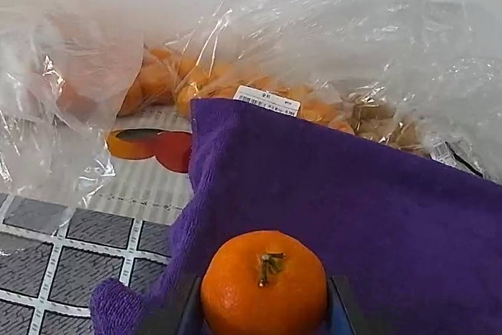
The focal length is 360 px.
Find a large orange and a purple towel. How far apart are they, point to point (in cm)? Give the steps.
Large orange: pixel (264, 298), depth ≈ 10.1 cm
Purple towel: pixel (428, 242), depth ≈ 25.7 cm
Gap across the image ≈ 12.6 cm
Depth gap = 25.7 - 10.1 = 15.6 cm
Straight-line distance = sqrt(gap across the image^2 + depth gap^2) = sqrt(12.6^2 + 15.6^2) = 20.1 cm
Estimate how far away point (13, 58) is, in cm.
20.8
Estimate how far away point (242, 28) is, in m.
0.31
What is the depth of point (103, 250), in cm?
18.6
